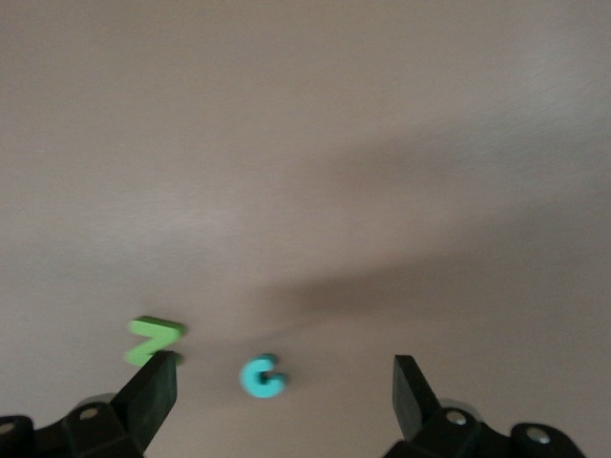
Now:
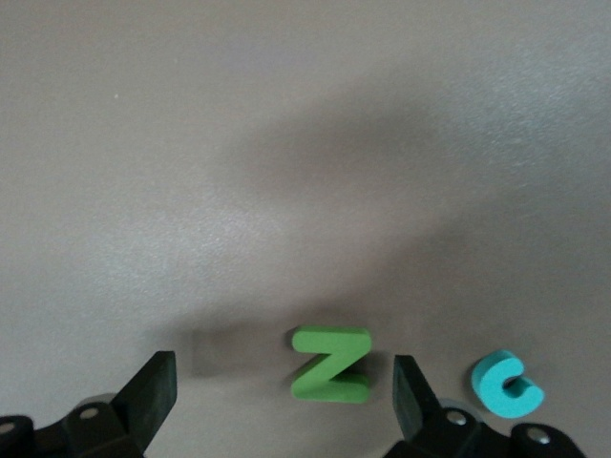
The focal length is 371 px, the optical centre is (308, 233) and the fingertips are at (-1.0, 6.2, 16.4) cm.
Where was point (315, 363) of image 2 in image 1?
[143, 342]
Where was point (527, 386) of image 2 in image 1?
[271, 379]
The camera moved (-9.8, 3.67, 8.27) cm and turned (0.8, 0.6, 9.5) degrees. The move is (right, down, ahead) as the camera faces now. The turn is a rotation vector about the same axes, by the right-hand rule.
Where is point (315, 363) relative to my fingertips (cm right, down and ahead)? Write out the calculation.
Match in image 1: (143, 342)
Lens distortion: small
Without the rotation = (143, 342) rotated by (-0.8, -0.6, -9.5) degrees = (158, 374)
Disparity in x = 158 - 315 = -157 px
Pixels from centre = 158 - 308 = -150 px
Depth = (focal length * move right - pixels from centre * move ahead) / disparity = (371 * (-9.8) - (-150) * 8.27) / (-157) = (-3635.8 - (-1240.5)) / (-157) = -2395.3 / (-157) = 15.3 cm
Right of the camera = (x - centre x) * depth / focal length = (315 - 308) * 15.3 / 371 = 0.3 cm
Down from the camera = (y - centre y) * depth / focal length = (363 - 233) * 15.3 / 371 = 5.4 cm
From the fingertips = (right, down, depth) - fingertips = (0.3, 5.4, 15.3) - (-1.0, 6.2, 16.4) = (1.3, -0.8, -1.1) cm
Between the fingers? yes
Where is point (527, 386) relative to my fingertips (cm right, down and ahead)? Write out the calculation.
Match in image 1: (271, 379)
Lens distortion: small
Without the rotation = (271, 379) rotated by (-0.8, -0.6, -9.5) degrees = (292, 390)
Disparity in x = 292 - 527 = -235 px
Pixels from centre = 292 - 308 = -16 px
Depth = (focal length * move right - pixels from centre * move ahead) / disparity = (371 * (-9.8) - (-16) * 8.27) / (-235) = (-3635.8 - (-132.32)) / (-235) = -3503.48 / (-235) = 14.9 cm
Right of the camera ~ 8.9 cm
Down from the camera ~ 6.3 cm
From the fingertips = (right, down, depth) - fingertips = (8.9, 6.3, 14.9) - (-1.0, 6.2, 16.4) = (9.9, 0.1, -1.5) cm
Between the fingers? no
